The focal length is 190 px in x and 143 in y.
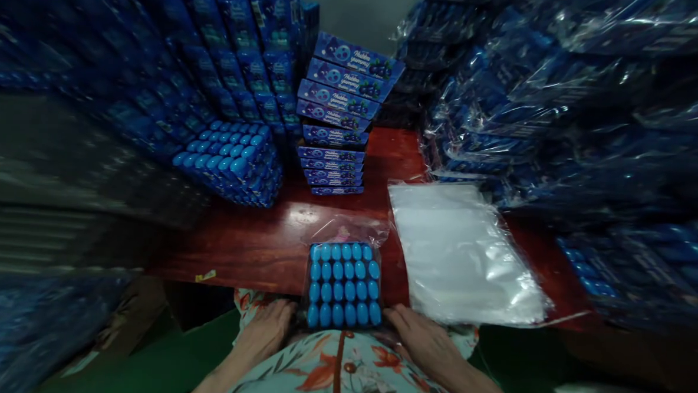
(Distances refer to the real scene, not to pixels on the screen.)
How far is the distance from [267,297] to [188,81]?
0.623 metres

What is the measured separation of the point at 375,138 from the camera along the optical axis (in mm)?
689

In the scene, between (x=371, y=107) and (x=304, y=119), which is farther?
(x=304, y=119)

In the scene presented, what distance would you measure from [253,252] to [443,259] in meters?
0.408

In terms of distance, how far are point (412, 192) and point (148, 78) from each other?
0.567m

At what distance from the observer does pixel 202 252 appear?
0.387 meters

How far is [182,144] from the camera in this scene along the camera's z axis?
292 mm

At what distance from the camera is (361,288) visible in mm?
324

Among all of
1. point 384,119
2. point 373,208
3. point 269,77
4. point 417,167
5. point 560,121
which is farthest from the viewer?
point 384,119

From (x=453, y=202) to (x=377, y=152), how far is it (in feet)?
0.990

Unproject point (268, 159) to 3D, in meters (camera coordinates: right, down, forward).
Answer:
(-0.173, -0.107, 0.378)

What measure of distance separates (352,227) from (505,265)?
32.4cm

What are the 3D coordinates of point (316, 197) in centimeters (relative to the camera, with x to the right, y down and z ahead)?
(-9.0, 0.3, 49.8)

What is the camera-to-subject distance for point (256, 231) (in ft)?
1.399

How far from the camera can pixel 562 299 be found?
0.427 meters

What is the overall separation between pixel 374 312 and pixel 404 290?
0.345ft

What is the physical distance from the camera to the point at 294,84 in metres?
0.288

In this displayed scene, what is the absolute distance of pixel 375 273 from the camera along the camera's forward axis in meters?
0.340

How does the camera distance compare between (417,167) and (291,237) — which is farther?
(417,167)

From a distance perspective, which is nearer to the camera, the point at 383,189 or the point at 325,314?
the point at 325,314

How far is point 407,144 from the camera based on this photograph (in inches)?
26.20

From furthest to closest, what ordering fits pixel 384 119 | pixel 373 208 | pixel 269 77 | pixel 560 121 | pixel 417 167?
pixel 384 119
pixel 417 167
pixel 373 208
pixel 560 121
pixel 269 77

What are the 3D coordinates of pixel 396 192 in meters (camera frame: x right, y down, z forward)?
(0.122, -0.015, 0.504)
